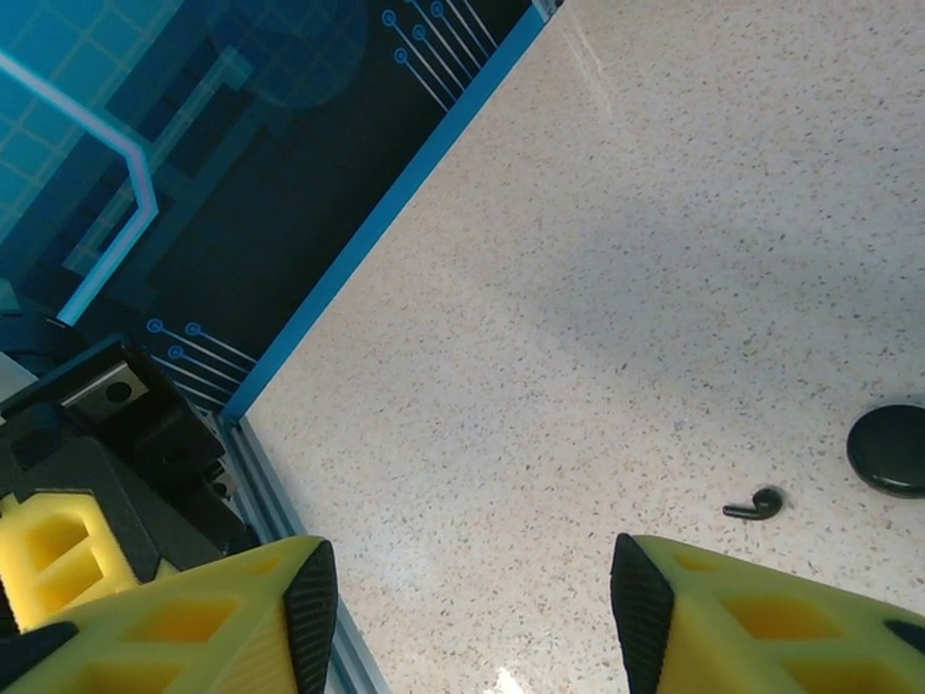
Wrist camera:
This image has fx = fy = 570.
**Question:** My fingers vs the small round black puck: how far apart, left to right? Use inches.
**Answer:** right: 8.5

**Question:** What is the remaining forward travel for the fingers to reach the small round black puck? Use inches. Leave out the unit.
**Answer:** 6.7

